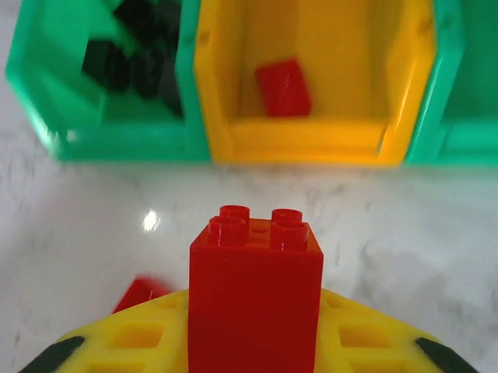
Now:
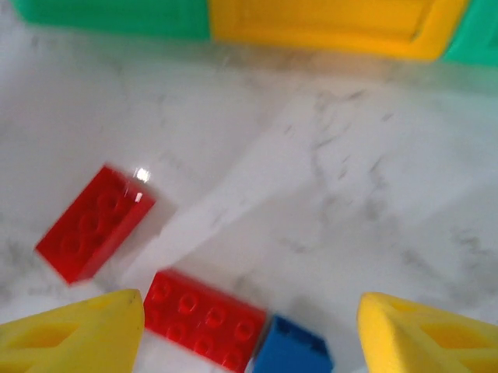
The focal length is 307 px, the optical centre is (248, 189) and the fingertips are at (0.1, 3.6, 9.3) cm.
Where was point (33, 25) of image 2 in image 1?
[61, 160]
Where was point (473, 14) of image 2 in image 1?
[420, 136]
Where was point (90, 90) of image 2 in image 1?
[114, 204]
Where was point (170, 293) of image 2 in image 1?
out of view
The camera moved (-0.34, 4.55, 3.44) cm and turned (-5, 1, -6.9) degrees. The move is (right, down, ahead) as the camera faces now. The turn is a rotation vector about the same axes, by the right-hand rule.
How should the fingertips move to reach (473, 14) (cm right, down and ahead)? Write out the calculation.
In image 1: (420, 136)
Lens distortion: small
Without the rotation = (420, 136) rotated by (5, -1, 6.9) degrees = (422, 130)
Shift in y = 130 - 14 = 116 px
Pixels from centre = 130 - 189 = -59 px
Depth = (focal length · move down - pixels from centre · move ahead) / shift = (307 · 4.55 - (-59) · 3.44) / 116 = (1396.85 - (-202.96)) / 116 = 1599.81 / 116 = 13.8 cm
Right of the camera = (x - centre x) · depth / focal length = (473 - 248) · 13.8 / 307 = 10.1 cm
Down from the camera = (y - centre y) · depth / focal length = (14 - 189) · 13.8 / 307 = -7.9 cm
From the fingertips = (right, down, depth) - fingertips = (10.1, -7.9, 13.8) - (0.1, 3.6, 9.3) = (10.0, -11.5, 4.5) cm
Between the fingers? no
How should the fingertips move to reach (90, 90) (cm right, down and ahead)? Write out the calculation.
In image 1: (114, 204)
Lens distortion: small
Without the rotation = (114, 204) rotated by (5, -1, 6.9) degrees = (108, 161)
Shift in y = 161 - 90 = 71 px
Pixels from centre = 161 - 189 = -28 px
Depth = (focal length · move down - pixels from centre · move ahead) / shift = (307 · 4.55 - (-28) · 3.44) / 71 = (1396.85 - (-96.32)) / 71 = 1493.17 / 71 = 21.0 cm
Right of the camera ≈ -10.9 cm
Down from the camera ≈ -6.9 cm
From the fingertips = (right, down, depth) - fingertips = (-10.9, -6.9, 21.0) - (0.1, 3.6, 9.3) = (-11.0, -10.5, 11.7) cm
Between the fingers? no
